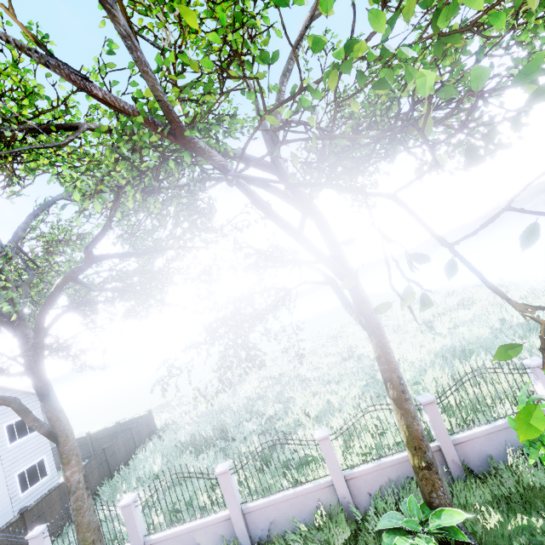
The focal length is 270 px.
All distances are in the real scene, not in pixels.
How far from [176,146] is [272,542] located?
11.1 m

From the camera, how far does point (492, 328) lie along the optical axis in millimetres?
18031

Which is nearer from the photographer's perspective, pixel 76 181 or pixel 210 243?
pixel 76 181

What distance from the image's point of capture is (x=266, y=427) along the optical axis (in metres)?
15.0

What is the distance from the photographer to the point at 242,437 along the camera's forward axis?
50.2 feet

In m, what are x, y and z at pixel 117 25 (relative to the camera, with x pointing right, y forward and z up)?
(-0.94, 1.65, 1.49)

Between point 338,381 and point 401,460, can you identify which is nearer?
point 401,460

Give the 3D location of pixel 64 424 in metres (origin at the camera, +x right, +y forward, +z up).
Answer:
(-6.49, 8.49, -4.74)

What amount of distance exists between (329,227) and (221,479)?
8.33 m

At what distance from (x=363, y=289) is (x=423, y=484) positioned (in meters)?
5.04

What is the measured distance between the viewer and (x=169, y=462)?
1547cm

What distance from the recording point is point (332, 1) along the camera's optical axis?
138cm

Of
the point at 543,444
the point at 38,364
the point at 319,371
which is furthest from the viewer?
the point at 319,371

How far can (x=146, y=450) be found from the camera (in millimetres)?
19375

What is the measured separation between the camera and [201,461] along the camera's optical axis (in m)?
14.1

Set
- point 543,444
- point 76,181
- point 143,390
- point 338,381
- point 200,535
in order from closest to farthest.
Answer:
point 76,181 < point 543,444 < point 200,535 < point 338,381 < point 143,390

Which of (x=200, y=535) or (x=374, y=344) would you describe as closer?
(x=374, y=344)

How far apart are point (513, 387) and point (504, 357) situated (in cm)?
1310

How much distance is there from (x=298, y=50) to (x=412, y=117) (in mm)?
4213

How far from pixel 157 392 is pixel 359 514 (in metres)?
44.0

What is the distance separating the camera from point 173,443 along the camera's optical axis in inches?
709

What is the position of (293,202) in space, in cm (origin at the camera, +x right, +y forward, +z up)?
(64, 835, 215)

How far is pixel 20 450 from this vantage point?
17.3 m
